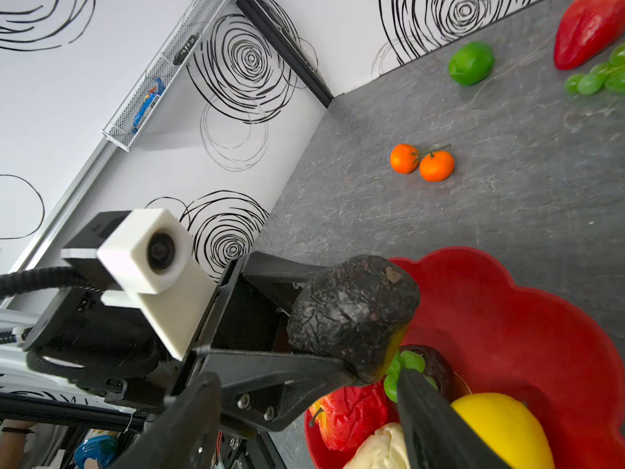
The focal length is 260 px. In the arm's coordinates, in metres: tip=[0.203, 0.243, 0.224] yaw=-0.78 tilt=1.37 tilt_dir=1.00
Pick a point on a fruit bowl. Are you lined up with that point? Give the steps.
Fruit bowl: pixel (525, 347)
Where the gripper would land, going straight down: (505, 455)
Gap right in the image: about 0.050 m
Gap up in the image: about 0.056 m
Image right, in the arm's axes = (cos(yaw), sin(yaw)) = (cos(-0.78), sin(-0.78)) = (0.711, -0.703)
Image up, in the arm's axes = (-sin(yaw), cos(yaw)) = (0.703, 0.711)
Move = gap right * image right + gap up * image up = 0.050 * (0.711, -0.703) + 0.056 * (0.703, 0.711) = (0.075, 0.005) m
Goal = tip + move = (0.203, 0.243) + (0.075, 0.005) = (0.278, 0.248) m
Distance to move = sqrt(0.075^2 + 0.005^2) = 0.075 m
Lined up (within 0.02 m)? 0.075 >= 0.02, so no
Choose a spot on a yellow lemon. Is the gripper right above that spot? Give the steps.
Yellow lemon: pixel (502, 421)
Where the gripper would land, going straight down: (505, 455)
Gap right in the image: about 0.021 m
Gap up in the image: about 0.008 m
Image right, in the arm's axes = (cos(yaw), sin(yaw)) = (cos(-0.78), sin(-0.78)) = (0.711, -0.703)
Image up, in the arm's axes = (-sin(yaw), cos(yaw)) = (0.703, 0.711)
Move = gap right * image right + gap up * image up = 0.021 * (0.711, -0.703) + 0.008 * (0.703, 0.711) = (0.021, -0.009) m
Goal = tip + move = (0.203, 0.243) + (0.021, -0.009) = (0.224, 0.234) m
Distance to move = sqrt(0.021^2 + (-0.009)^2) = 0.023 m
Lined up (within 0.02 m)? 0.023 >= 0.02, so no
